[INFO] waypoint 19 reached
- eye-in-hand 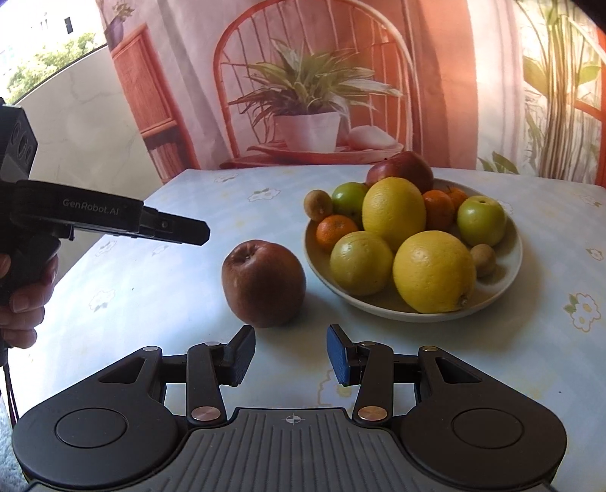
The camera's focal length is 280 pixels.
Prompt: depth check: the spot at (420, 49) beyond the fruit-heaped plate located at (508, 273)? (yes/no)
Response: yes

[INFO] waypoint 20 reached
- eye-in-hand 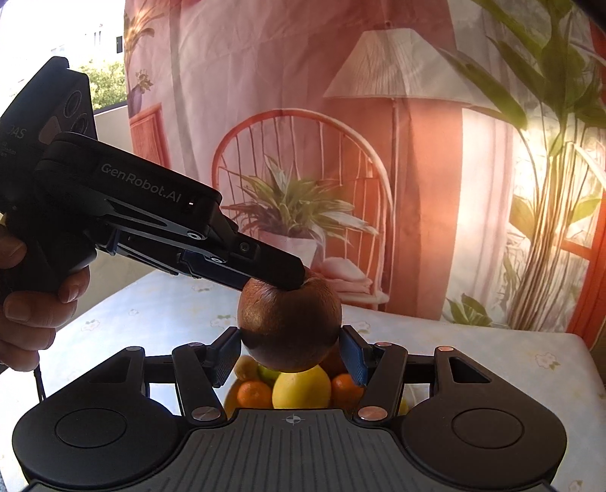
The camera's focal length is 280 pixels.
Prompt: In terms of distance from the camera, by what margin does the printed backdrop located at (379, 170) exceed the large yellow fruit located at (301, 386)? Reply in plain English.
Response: Relative to the large yellow fruit located at (301, 386), the printed backdrop located at (379, 170) is further back by 18.5 cm.

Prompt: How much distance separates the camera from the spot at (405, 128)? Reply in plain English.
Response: The camera depth at the spot at (405, 128) is 37.3 cm.

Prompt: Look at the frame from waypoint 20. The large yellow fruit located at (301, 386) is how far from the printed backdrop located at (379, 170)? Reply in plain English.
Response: The estimated distance from the large yellow fruit located at (301, 386) to the printed backdrop located at (379, 170) is 34.7 cm.

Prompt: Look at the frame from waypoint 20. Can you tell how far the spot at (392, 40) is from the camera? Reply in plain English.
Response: The range from the camera to the spot at (392, 40) is 30.7 cm.

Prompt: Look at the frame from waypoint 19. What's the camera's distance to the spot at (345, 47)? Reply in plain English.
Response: The distance between the lens and the spot at (345, 47) is 36.8 cm.

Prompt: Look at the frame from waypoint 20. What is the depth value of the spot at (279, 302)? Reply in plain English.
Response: The camera sees the spot at (279, 302) at a depth of 11.9 cm.

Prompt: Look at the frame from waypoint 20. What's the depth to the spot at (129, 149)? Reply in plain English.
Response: The spot at (129, 149) appears at a camera distance of 84.9 cm.

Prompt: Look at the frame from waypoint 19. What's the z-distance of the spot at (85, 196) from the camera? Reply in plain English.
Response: The spot at (85, 196) sits 11.6 cm from the camera.

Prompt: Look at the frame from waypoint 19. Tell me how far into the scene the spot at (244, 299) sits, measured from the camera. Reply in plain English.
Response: From the lens, the spot at (244, 299) is about 18.5 cm away.

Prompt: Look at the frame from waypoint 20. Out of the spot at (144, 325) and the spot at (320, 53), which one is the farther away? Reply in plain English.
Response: Between the spot at (144, 325) and the spot at (320, 53), the greater distance from the camera belongs to the spot at (144, 325).

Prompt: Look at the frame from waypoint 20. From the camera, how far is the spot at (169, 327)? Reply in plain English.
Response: The distance from the camera to the spot at (169, 327) is 42.9 cm.

